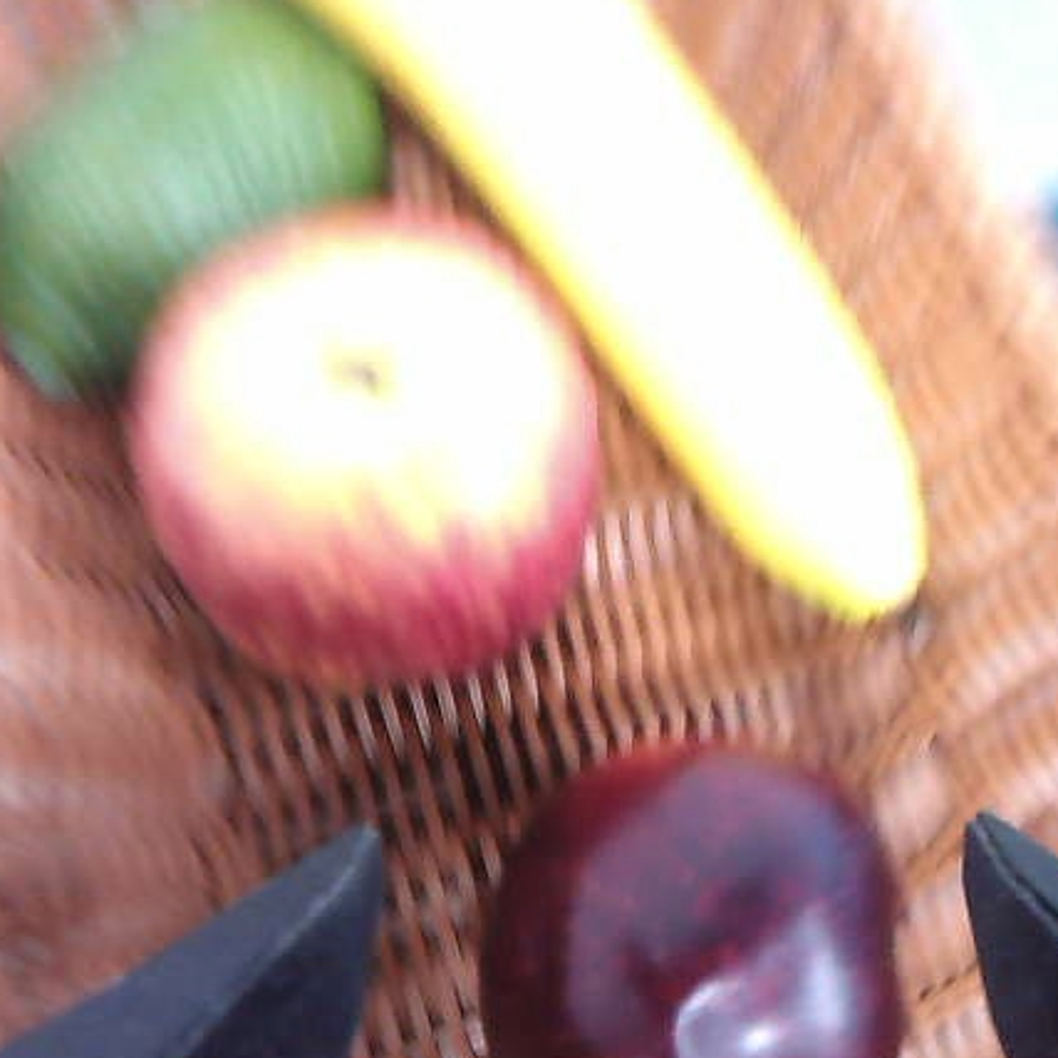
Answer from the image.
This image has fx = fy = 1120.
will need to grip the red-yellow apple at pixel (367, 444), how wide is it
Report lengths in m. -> Just about 0.066 metres.
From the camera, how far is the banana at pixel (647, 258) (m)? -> I'd say 0.193 metres.
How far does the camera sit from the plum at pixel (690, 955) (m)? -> Close to 0.140 metres.
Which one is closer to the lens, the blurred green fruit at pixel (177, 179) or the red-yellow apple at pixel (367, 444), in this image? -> The red-yellow apple sits closer.
